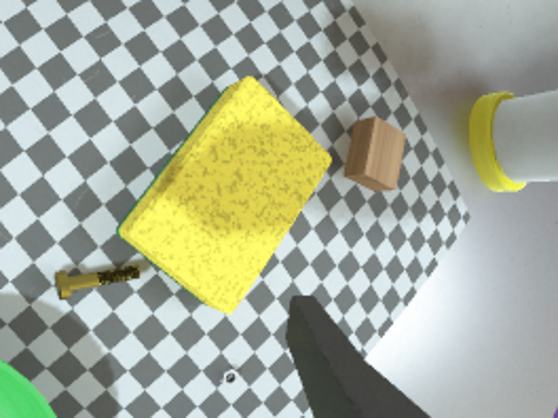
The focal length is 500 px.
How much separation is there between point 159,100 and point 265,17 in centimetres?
9.5

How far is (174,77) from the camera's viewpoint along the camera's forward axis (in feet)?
0.908

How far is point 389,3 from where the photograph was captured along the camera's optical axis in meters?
0.379

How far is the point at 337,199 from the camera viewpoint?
13.33 inches

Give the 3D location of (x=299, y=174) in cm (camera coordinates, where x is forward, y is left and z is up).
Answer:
(28.4, -1.1, 1.9)

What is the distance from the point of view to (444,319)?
40.6cm

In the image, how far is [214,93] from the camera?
11.44 inches

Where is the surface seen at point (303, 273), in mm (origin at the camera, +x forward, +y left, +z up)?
(323, -16, -41)

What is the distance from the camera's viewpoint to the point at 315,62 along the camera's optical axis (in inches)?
13.08

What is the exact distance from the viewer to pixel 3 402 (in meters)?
0.215

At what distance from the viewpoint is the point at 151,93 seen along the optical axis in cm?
26.9

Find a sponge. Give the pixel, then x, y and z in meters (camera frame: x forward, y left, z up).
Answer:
[227,195], at (0.260, 0.027, 0.007)

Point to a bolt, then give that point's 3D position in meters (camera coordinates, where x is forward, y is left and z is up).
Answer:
(91, 279), at (0.239, 0.093, -0.036)
